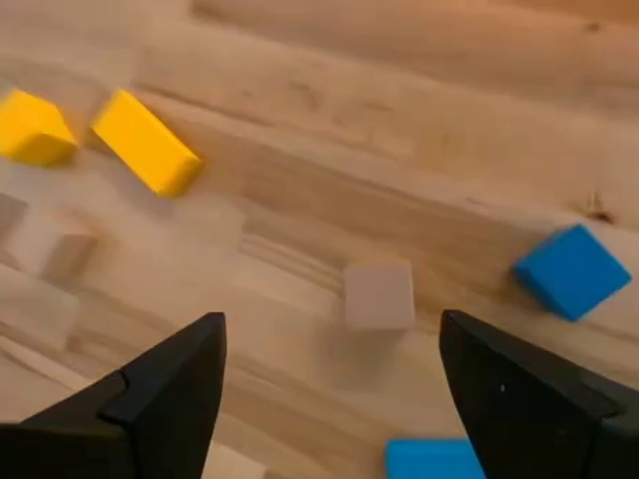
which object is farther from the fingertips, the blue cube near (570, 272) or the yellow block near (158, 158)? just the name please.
yellow block
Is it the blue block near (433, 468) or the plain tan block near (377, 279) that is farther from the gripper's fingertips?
blue block
